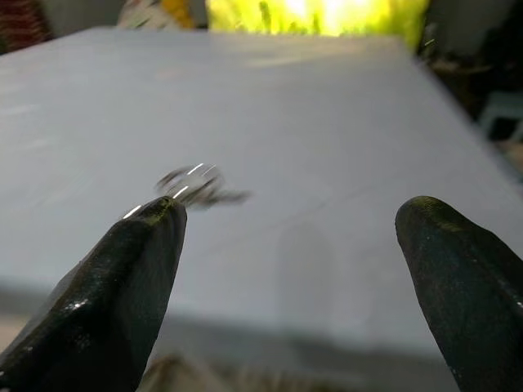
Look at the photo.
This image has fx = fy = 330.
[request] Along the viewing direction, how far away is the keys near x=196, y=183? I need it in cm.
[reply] 22.9
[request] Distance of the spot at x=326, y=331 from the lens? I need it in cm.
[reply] 14.3
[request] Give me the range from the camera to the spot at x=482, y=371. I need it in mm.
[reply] 67
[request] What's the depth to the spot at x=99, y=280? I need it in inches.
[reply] 2.4
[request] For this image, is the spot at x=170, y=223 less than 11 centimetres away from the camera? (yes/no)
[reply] Yes
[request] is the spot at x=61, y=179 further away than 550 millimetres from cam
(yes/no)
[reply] No
